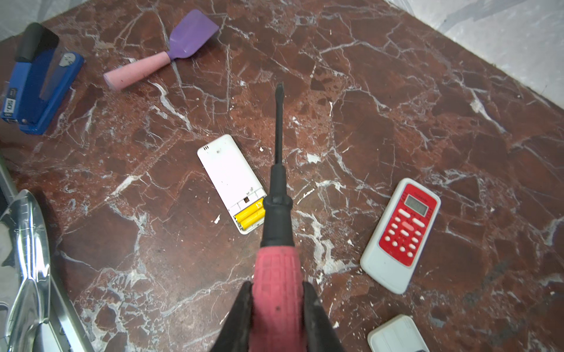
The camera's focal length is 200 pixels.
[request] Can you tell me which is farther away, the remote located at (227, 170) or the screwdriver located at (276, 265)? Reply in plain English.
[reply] Of the two, the remote located at (227, 170) and the screwdriver located at (276, 265), the farther is the remote.
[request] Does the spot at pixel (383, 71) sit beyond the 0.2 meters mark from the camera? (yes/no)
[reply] Yes
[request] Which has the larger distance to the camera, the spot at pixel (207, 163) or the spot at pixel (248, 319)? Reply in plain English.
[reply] From the camera's viewpoint, the farther of the spot at pixel (207, 163) and the spot at pixel (248, 319) is the spot at pixel (207, 163).
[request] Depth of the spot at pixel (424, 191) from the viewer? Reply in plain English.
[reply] As far as I can tell, the spot at pixel (424, 191) is 0.263 meters from the camera.
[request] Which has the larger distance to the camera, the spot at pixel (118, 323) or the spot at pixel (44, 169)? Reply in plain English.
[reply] When the spot at pixel (118, 323) and the spot at pixel (44, 169) are compared by camera distance, the farther is the spot at pixel (44, 169).
